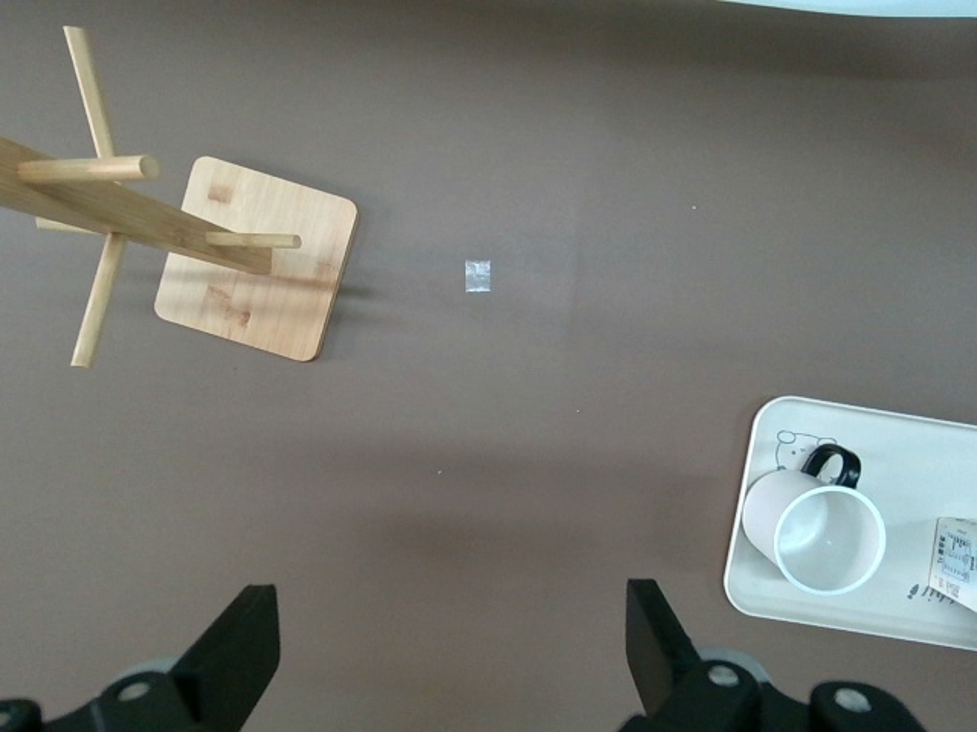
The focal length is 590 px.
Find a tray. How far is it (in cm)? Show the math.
Pixel: (918, 458)
Edge pixels: (847, 630), (881, 412)
Span in the image = sqrt((881 - 847)**2 + (630 - 412)**2) = 221 px
Actual span ~ 22.1 cm
Depth = focal length * actual span / span in the image = 590 * 22.1 / 221 = 59.0 cm
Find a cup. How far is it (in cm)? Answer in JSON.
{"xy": [819, 529], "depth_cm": 58.0}
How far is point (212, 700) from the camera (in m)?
0.12
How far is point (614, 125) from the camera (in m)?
0.56
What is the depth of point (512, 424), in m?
0.57
